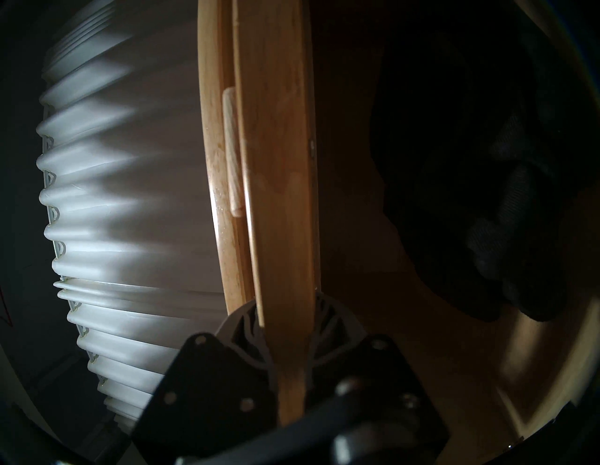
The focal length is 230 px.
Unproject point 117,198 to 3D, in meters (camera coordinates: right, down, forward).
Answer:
(-0.912, -0.165, 1.060)

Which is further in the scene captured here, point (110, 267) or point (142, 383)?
point (142, 383)

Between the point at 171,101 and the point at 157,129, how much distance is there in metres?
0.140

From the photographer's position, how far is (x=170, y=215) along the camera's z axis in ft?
3.368

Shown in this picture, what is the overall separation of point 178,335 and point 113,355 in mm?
644

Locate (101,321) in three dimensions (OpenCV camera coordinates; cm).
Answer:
(-119.9, 56.0, 120.4)

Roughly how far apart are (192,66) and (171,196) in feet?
1.854

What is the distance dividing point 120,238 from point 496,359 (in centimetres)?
142.6

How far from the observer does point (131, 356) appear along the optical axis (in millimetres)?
1233

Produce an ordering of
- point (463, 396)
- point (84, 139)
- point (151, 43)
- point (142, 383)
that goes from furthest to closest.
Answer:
point (142, 383) → point (84, 139) → point (151, 43) → point (463, 396)

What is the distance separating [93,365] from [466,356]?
7.152ft

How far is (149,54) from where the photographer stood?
2.887ft

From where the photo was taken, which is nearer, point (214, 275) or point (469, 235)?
point (469, 235)

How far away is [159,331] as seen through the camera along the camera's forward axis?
114.2cm

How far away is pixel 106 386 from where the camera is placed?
136.9 centimetres

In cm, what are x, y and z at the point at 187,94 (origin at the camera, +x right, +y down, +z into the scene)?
(-46.2, -58.1, 89.5)

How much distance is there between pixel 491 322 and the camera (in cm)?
16.3

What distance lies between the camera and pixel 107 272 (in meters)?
1.133

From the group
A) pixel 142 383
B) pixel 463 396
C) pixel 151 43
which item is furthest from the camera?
pixel 142 383

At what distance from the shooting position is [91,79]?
0.960 meters

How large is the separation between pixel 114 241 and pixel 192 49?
101.0cm

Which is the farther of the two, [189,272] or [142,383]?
[142,383]

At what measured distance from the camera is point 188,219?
101.3 cm
